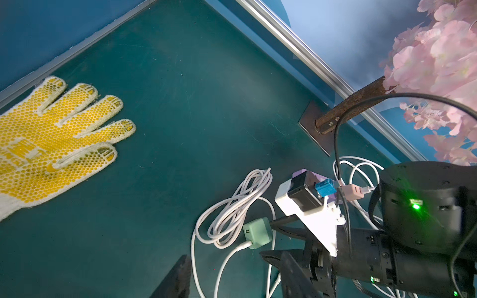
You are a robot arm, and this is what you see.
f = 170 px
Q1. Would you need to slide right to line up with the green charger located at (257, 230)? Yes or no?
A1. Yes.

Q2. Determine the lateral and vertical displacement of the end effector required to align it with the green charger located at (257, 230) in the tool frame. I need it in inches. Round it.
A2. Right 1 in, down 5 in.

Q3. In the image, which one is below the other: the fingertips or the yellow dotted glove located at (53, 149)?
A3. The fingertips.

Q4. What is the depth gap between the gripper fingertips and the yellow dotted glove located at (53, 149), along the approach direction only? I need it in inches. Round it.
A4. Around 5 in.

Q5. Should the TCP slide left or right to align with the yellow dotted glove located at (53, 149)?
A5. Left.

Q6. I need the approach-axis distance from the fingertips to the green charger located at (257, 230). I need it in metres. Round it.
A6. Around 0.14 m.

